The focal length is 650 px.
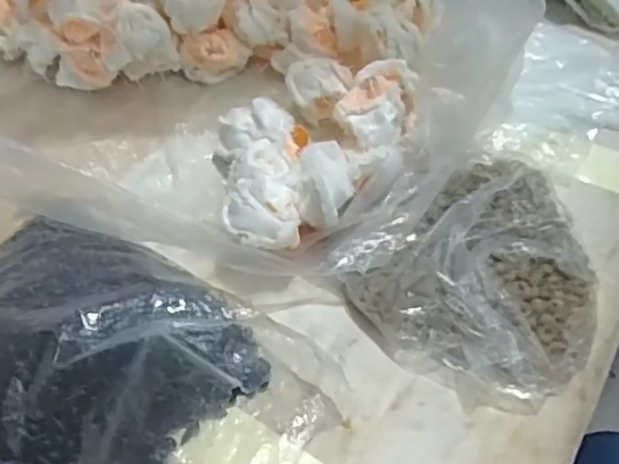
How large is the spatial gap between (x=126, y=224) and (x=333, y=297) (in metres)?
0.137

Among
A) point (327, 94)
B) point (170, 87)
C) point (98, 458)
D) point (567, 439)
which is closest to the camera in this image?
point (98, 458)

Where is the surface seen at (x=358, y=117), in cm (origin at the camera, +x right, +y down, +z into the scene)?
(3.3, -7.7, 44.0)

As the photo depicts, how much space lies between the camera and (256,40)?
517mm

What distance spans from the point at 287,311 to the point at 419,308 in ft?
0.271

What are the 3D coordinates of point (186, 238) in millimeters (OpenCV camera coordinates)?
(-75, 4, 389)

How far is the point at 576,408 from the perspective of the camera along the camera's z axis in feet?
1.192

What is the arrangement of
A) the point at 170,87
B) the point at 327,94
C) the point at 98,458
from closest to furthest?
the point at 98,458 < the point at 327,94 < the point at 170,87

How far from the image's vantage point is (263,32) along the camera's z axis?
51.6 cm

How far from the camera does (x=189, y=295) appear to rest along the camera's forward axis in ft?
1.175

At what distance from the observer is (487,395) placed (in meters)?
0.368

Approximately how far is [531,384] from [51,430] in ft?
0.854

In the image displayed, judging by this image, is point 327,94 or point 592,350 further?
point 327,94

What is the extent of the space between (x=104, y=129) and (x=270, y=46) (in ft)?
0.510

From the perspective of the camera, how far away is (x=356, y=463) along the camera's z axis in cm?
34.6

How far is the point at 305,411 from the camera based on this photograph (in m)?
0.365

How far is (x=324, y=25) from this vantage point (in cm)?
52.1

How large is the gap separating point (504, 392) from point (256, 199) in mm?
183

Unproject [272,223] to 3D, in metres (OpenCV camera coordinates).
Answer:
(-0.023, -0.005, 0.402)

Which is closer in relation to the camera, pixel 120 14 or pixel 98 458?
pixel 98 458

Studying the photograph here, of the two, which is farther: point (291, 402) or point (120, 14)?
point (120, 14)

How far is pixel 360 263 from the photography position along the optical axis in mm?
413

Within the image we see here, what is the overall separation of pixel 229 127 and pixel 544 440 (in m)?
0.295
